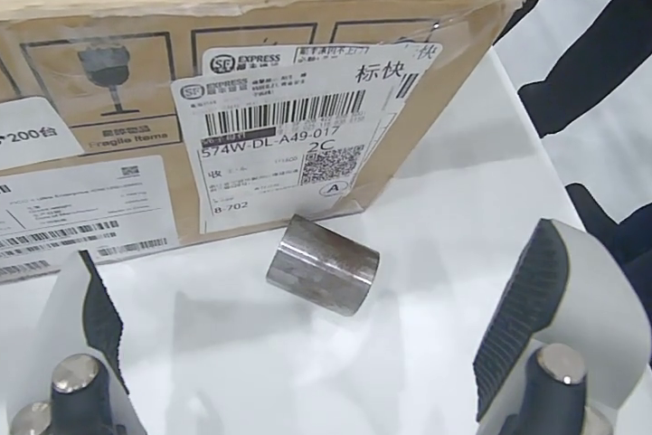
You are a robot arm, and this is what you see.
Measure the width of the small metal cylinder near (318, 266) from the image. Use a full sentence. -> The physical width of the small metal cylinder near (318, 266) comes out to 4.8 cm.
